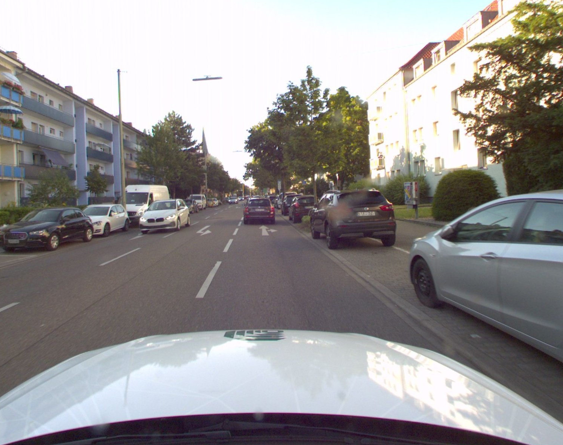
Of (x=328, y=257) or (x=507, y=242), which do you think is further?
(x=328, y=257)

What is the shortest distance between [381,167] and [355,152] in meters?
6.42

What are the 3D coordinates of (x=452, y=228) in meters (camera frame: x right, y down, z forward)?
(1.97, 0.05, 4.48)

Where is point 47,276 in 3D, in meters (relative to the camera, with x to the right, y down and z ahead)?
(-4.85, 1.10, 7.22)

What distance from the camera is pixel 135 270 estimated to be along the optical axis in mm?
7440

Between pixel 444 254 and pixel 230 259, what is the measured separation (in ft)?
17.2

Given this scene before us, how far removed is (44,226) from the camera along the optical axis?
1129cm

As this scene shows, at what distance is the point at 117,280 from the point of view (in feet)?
21.6

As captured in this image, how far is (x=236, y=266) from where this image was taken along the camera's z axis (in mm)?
7873

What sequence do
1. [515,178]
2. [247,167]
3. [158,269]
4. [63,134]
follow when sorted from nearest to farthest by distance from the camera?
[158,269]
[515,178]
[63,134]
[247,167]

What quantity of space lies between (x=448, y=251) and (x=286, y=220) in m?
18.0

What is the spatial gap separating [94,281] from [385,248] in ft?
23.0

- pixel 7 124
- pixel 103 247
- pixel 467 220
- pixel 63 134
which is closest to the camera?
pixel 467 220

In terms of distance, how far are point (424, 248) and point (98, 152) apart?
44018 mm

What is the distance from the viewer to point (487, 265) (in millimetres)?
3707

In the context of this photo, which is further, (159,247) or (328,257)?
(159,247)

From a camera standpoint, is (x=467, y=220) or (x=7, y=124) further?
(x=7, y=124)

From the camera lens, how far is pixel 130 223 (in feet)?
62.8

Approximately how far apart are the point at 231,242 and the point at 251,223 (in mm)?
8046

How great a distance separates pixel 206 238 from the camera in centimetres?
1303

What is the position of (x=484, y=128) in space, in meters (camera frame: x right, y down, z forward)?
(7.04, -3.30, 13.21)

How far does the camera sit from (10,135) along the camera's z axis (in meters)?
24.7

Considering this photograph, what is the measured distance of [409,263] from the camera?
5502 mm
